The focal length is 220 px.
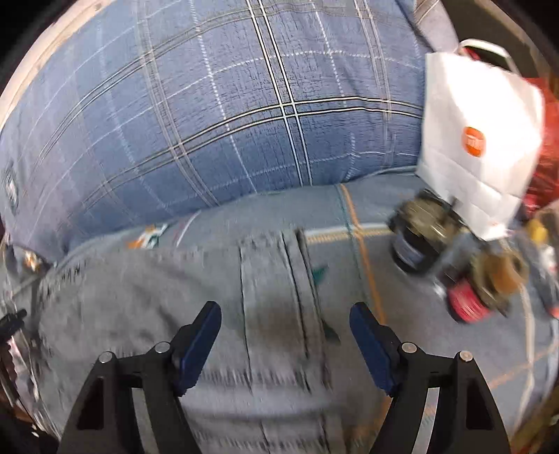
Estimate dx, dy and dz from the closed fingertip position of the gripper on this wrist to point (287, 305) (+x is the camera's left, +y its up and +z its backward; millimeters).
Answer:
(-3, -16, -52)

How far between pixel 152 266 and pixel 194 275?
72mm

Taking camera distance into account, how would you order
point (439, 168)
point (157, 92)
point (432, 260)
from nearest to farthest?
point (432, 260), point (157, 92), point (439, 168)

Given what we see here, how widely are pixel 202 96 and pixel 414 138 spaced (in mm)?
301

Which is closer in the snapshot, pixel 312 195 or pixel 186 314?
pixel 186 314

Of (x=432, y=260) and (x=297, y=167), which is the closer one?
(x=432, y=260)

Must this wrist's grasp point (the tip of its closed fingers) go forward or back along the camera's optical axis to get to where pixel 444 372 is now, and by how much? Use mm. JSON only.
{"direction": "back", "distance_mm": 78}

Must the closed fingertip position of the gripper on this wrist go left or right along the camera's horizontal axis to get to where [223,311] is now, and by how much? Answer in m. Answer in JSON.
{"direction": "left", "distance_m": 0.057}

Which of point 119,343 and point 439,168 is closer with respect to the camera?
point 119,343

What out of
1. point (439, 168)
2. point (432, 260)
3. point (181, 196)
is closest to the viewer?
point (432, 260)

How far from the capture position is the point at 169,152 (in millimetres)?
240

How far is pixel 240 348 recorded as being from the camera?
16.6 centimetres

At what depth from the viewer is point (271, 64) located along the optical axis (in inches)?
7.22

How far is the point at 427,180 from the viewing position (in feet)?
0.83

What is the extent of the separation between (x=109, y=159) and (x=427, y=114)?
46.9 cm

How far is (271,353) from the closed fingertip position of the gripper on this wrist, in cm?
6.2

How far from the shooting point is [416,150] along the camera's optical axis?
26.8 cm

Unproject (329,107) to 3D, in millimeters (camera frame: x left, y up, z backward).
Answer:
(-57, 168, -221)

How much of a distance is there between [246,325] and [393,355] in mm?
134

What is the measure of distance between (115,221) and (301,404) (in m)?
0.40

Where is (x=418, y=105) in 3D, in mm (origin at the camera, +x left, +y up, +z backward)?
(-194, 198, -213)

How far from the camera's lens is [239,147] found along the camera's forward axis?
0.25 metres

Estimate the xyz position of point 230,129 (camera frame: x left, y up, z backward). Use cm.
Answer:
(6.4, 14.1, -23.2)

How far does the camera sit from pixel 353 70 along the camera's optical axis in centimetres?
18.8

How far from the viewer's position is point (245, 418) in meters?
0.13

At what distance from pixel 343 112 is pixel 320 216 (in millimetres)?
139

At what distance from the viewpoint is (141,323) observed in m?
0.19
